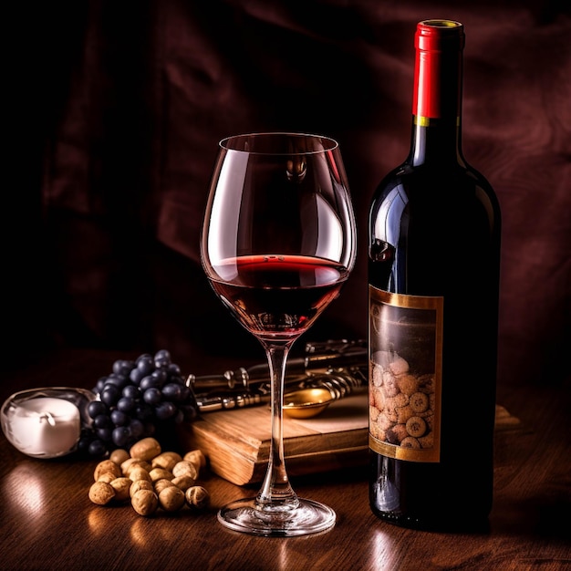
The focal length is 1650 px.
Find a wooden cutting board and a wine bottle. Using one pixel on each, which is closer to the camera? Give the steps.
Wooden cutting board: at (302, 438), depth ≈ 111.3 cm
Wine bottle: at (434, 312), depth ≈ 98.5 cm
Compare the depths: 98.5 < 111.3
Closer to the camera: wine bottle
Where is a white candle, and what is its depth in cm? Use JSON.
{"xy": [45, 426], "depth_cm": 112.9}
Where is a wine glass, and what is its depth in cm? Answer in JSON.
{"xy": [277, 280], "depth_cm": 97.8}
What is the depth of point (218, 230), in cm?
98.3
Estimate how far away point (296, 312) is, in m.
0.993
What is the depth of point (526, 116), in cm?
134.2
